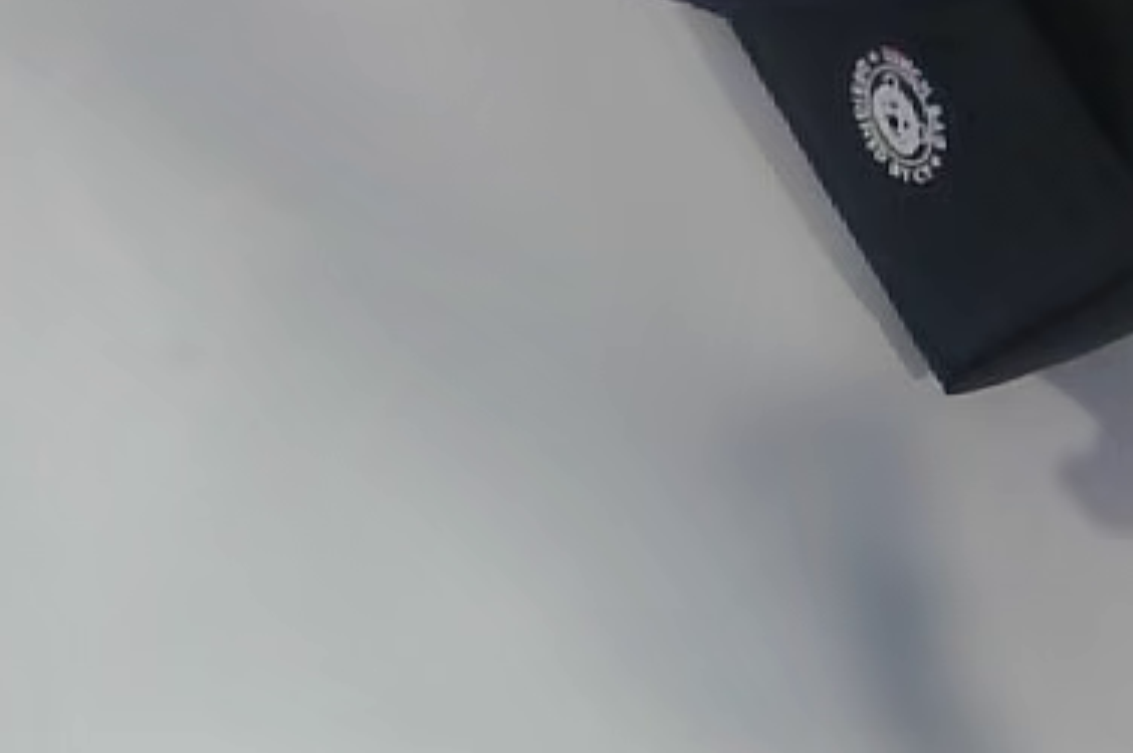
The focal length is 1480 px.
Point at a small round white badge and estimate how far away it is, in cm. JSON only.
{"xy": [902, 109], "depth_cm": 36.4}
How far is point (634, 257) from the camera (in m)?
0.428
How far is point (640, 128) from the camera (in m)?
0.431
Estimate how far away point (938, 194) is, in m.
0.370
